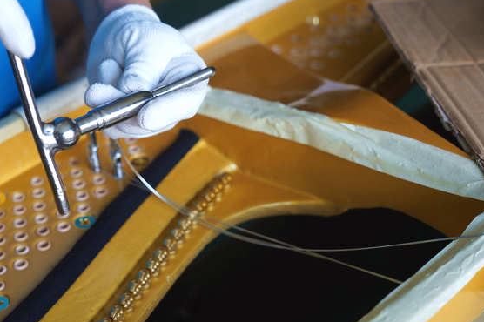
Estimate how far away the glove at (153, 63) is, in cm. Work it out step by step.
Edge pixels: (137, 4), (137, 139)
Real size ≈ 11.1 cm
Size in pixels = 139 − 4 = 135 px
Focal length ≈ 950 px
Distance = focal length × real size / size in pixels = 950 × 11.1 / 135 = 78.1 cm
